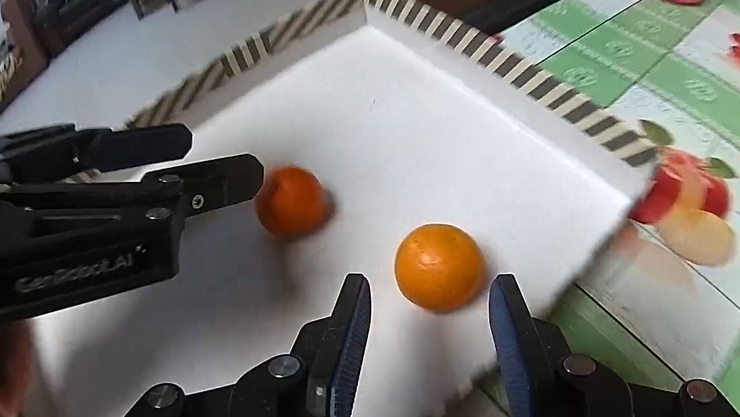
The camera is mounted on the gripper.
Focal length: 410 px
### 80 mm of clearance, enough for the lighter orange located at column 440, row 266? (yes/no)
yes

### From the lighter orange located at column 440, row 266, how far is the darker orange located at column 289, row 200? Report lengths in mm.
about 74 mm

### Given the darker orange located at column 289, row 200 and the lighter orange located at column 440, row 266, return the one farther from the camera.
the darker orange

